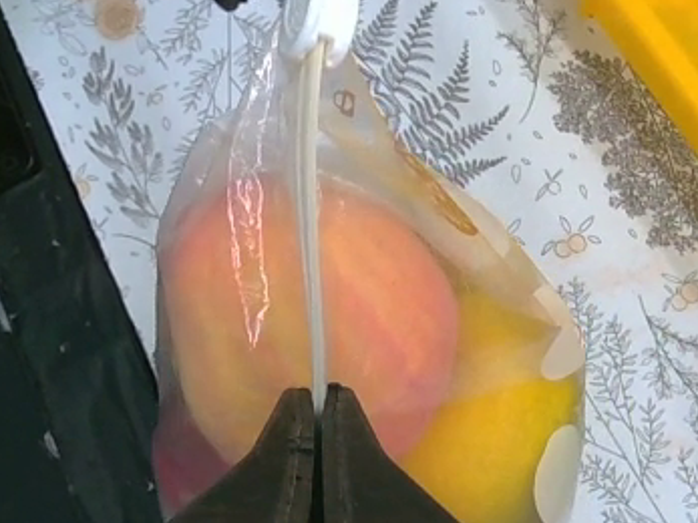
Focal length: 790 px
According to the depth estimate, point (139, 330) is 428 millimeters from the camera.
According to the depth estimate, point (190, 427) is 172 millimeters from the camera.
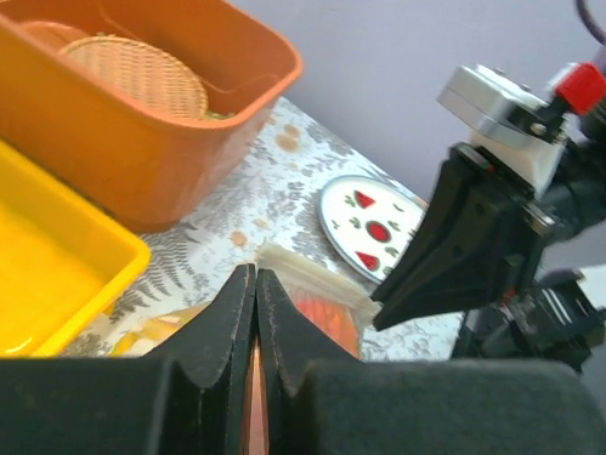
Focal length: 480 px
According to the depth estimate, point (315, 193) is 684 millimeters from the camera.
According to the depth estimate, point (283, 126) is 768 millimeters from the camera.
